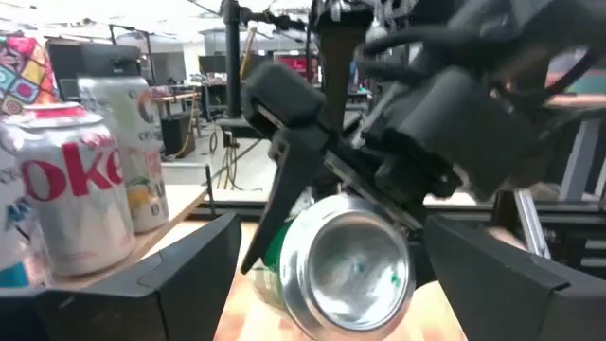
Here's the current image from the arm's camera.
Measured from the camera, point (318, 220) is 13.3 centimeters away.
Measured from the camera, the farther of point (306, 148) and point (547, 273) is point (306, 148).
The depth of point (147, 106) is 29.6 centimeters.
